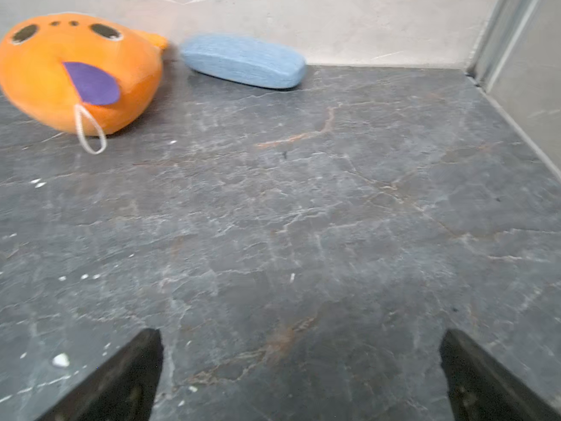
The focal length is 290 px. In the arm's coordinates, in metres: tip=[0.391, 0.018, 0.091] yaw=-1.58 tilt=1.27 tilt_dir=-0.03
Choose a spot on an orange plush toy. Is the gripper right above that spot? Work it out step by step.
Orange plush toy: pixel (74, 67)
Spot straight below the gripper: (298, 398)
Gap right in the image ≈ -0.170 m
Gap up in the image ≈ 0.166 m
Image right, in the arm's axes = (cos(yaw), sin(yaw)) = (cos(-1.58), sin(-1.58)) = (-0.009, -1.000)
Image up, in the arm's axes = (-sin(yaw), cos(yaw)) = (1.000, -0.009)
Move = gap right × image right + gap up × image up = -0.170 × (-0.009, -1.000) + 0.166 × (1.000, -0.009) = (0.168, 0.169) m
Target = tip + move = (0.391, 0.018) + (0.168, 0.169) = (0.559, 0.187) m
Length of the move = √(0.168² + 0.169²) = 0.238 m
Lined up (within 0.02 m)? 0.238 ≥ 0.02, so no
